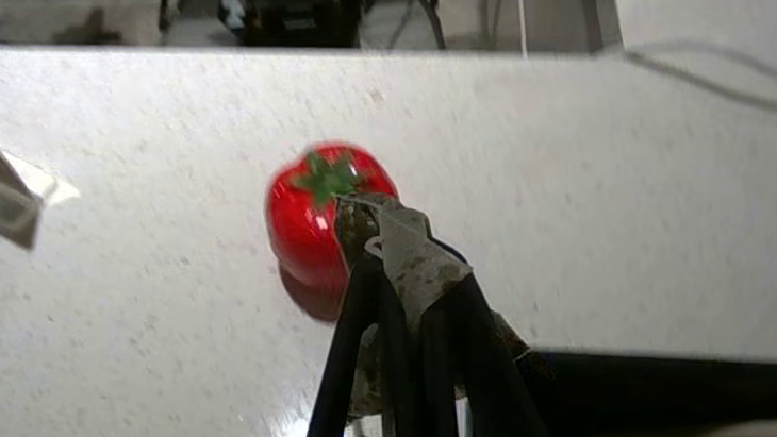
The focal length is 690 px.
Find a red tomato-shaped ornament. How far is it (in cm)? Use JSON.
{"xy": [333, 170], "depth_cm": 36.7}
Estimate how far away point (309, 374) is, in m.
0.380
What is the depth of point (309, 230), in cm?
35.6
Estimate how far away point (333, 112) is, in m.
0.471
